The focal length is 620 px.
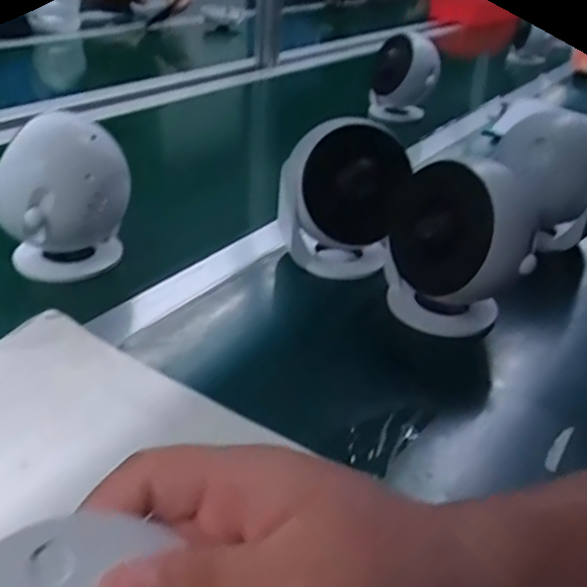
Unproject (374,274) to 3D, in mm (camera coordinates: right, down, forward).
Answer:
(72, -17, 551)

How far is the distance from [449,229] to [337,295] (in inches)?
4.68

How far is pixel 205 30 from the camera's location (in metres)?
1.62

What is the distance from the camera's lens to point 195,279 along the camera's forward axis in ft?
1.89

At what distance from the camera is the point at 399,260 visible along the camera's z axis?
0.51 metres

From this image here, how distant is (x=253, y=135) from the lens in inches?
52.28

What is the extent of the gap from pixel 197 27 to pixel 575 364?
4.444 ft

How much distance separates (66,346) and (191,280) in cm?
16.8

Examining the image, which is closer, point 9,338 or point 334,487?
point 334,487

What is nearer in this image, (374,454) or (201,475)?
(201,475)

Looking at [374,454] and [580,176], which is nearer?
[374,454]

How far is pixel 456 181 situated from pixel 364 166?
0.10 meters

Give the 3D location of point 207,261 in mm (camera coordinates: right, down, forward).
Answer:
(-80, -30, 583)

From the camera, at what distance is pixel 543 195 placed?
2.045 feet

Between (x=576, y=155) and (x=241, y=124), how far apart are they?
887 mm

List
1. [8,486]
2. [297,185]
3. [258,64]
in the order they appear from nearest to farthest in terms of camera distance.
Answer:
[8,486]
[297,185]
[258,64]

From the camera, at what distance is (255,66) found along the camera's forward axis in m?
1.24

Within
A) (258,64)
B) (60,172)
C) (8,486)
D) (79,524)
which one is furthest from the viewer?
(258,64)

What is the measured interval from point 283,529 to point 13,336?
1.064ft

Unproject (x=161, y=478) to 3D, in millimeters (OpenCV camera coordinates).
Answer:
(-38, 54, 181)

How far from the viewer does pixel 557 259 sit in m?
0.66

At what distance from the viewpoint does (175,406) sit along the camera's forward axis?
1.319 ft

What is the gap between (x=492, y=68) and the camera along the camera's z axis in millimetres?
1967
